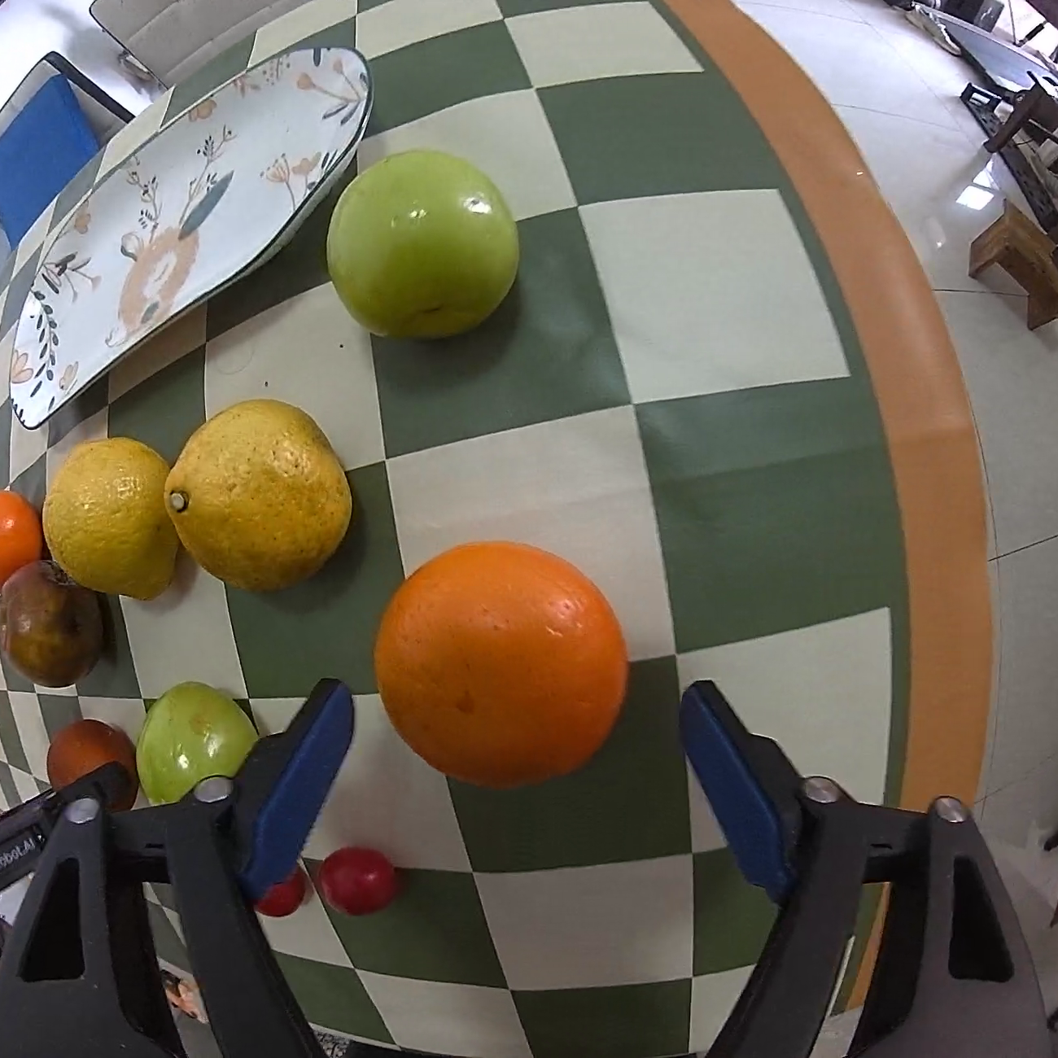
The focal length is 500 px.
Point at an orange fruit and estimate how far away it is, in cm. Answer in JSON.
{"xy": [498, 652], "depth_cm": 10.7}
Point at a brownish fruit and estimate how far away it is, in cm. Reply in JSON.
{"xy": [100, 736], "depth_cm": 17.2}
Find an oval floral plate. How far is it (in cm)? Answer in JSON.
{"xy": [208, 200], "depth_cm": 16.1}
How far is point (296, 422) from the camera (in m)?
0.126
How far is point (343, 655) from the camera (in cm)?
16.2
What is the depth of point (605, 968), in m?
0.149
